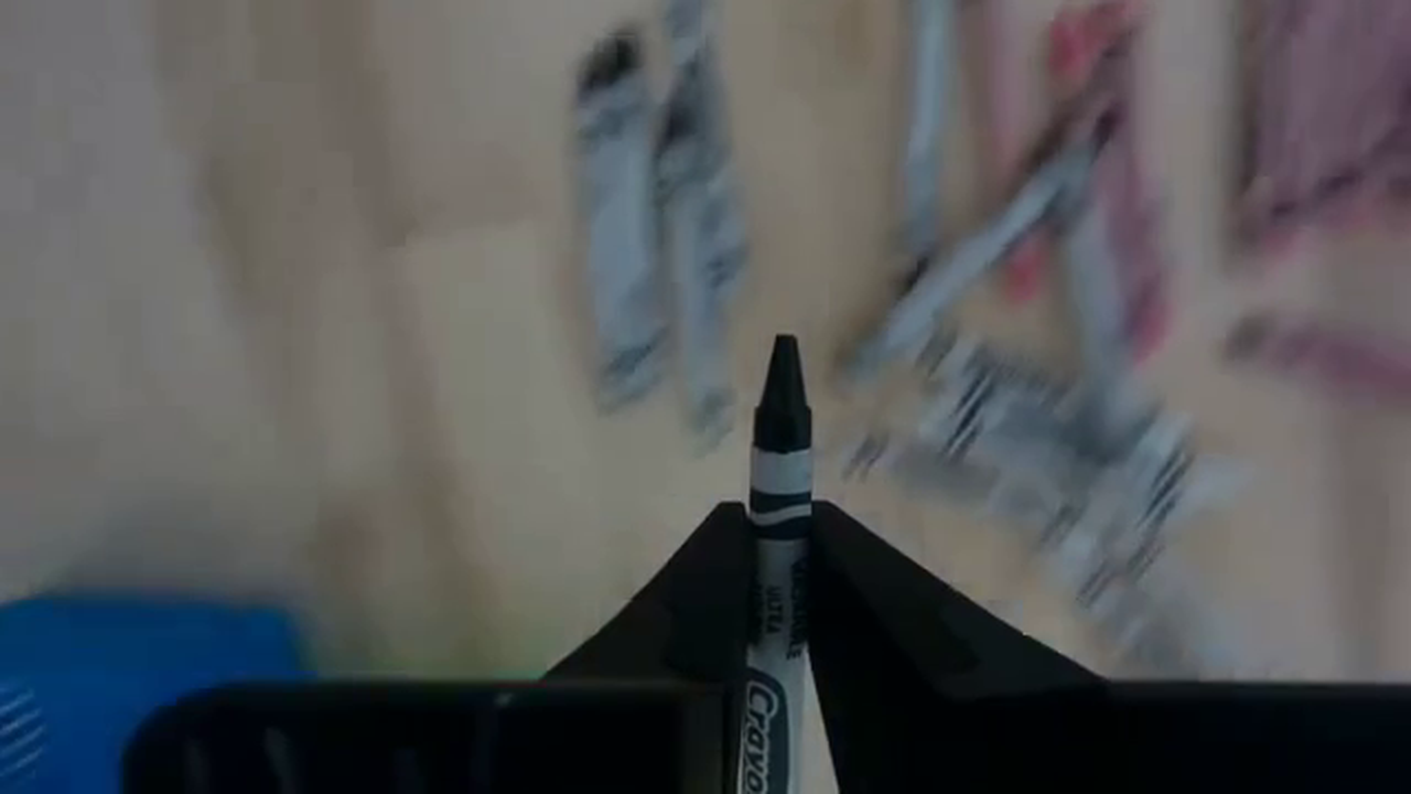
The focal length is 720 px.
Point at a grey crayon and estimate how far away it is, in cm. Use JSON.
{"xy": [684, 188], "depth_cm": 18.8}
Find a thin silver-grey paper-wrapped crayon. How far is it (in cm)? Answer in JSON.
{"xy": [614, 129], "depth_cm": 18.6}
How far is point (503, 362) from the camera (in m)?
0.204
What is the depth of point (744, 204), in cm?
19.0
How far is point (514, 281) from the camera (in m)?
0.198
